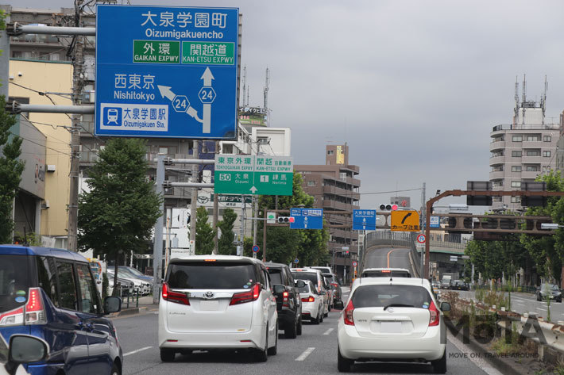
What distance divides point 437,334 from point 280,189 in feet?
97.8

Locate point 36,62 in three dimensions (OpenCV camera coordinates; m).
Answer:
(-15.56, -7.97, 52.41)

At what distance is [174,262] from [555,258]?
65393 millimetres

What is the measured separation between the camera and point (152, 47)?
65.5 feet

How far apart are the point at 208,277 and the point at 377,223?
6336 centimetres

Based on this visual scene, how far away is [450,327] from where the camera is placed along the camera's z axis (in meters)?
25.4

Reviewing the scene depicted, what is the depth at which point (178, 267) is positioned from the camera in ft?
47.5

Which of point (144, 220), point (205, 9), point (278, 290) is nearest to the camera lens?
point (278, 290)

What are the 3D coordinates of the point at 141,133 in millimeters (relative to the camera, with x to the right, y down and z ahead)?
(-3433, -1323, 20203)

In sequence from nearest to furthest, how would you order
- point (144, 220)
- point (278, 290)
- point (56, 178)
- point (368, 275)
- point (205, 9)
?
point (278, 290)
point (205, 9)
point (368, 275)
point (144, 220)
point (56, 178)

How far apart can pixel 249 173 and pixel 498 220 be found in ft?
128

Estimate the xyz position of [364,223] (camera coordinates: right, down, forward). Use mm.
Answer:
(6863, 3050, 68875)

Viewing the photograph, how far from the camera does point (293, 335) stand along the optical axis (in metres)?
20.9

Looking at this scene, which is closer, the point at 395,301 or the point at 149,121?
the point at 395,301

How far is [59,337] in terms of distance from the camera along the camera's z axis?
6547 mm

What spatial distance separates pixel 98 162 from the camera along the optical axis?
118 feet

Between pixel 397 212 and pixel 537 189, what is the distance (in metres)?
17.7

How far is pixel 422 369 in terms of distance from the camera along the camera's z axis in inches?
558

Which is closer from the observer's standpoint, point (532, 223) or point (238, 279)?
point (238, 279)

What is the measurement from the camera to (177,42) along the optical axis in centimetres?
1998

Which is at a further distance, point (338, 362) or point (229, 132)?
point (229, 132)

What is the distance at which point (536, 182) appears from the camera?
4900cm

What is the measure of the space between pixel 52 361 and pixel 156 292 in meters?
34.6
